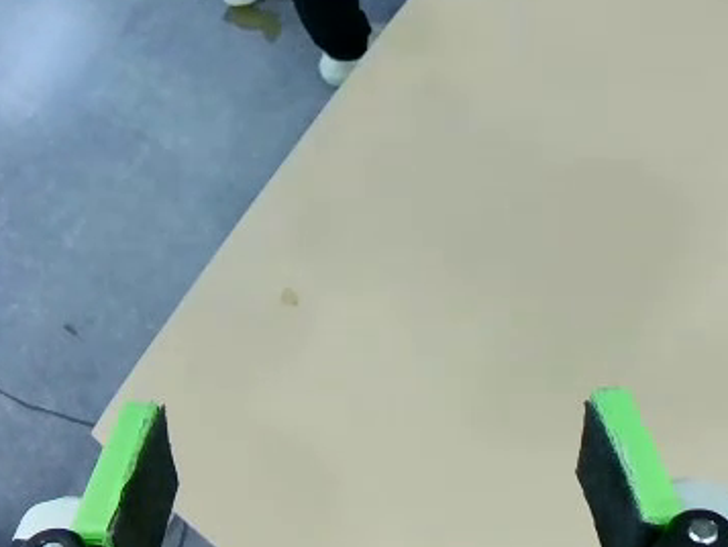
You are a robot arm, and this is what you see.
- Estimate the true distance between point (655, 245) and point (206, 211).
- about 1.33m
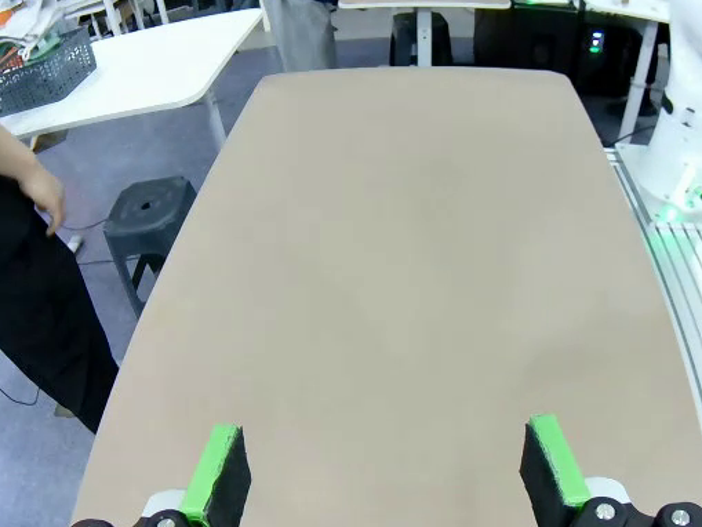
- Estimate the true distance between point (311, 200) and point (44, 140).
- about 3.21m
